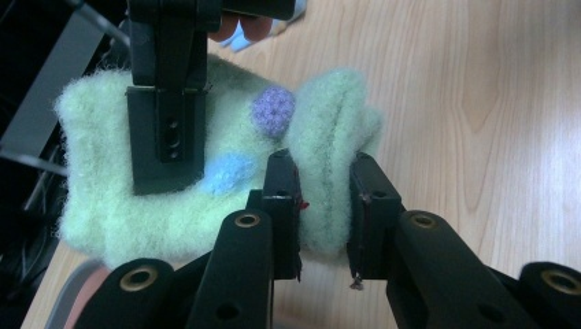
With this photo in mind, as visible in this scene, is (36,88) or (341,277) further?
(36,88)

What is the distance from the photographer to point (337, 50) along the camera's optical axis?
29.8 centimetres

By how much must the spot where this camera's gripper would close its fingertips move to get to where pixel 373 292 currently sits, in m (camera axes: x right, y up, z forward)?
(0.048, -0.081, 0.092)

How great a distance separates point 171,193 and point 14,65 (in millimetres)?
1768

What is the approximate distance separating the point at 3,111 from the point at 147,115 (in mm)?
1768

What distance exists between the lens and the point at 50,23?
1.38 metres

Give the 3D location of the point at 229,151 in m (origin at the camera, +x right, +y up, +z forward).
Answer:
(-0.020, 0.004, 0.099)

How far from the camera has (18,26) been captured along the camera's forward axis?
4.281 ft

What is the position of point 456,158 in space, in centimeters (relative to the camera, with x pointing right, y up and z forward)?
(11.9, 0.5, 21.2)

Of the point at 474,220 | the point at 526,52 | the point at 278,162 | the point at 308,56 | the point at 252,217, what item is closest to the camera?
the point at 252,217

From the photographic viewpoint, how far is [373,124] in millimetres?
106

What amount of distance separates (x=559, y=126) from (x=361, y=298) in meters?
0.17

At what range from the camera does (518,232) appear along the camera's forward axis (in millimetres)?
181

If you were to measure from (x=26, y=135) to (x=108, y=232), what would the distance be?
1.70 meters

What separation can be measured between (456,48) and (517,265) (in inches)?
6.63

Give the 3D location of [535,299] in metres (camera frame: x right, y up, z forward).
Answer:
(0.043, -0.024, 0.052)

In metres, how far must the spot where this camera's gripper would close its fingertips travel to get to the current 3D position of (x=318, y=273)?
0.14

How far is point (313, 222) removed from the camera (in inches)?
3.41

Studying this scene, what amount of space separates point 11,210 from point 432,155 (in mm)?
1859

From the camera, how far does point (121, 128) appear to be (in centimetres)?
9.5

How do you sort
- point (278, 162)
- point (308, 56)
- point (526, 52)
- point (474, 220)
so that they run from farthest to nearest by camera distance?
1. point (308, 56)
2. point (526, 52)
3. point (474, 220)
4. point (278, 162)

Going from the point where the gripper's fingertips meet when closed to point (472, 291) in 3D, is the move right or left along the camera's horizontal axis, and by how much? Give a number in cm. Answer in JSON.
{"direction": "right", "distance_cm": 2.1}

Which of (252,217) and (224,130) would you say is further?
(224,130)

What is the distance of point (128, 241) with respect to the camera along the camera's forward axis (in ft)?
0.31

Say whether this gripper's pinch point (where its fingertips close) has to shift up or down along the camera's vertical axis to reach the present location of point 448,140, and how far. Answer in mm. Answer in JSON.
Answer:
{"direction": "up", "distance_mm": 25}

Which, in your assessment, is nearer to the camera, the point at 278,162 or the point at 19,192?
the point at 278,162

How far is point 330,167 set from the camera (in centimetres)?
8.9
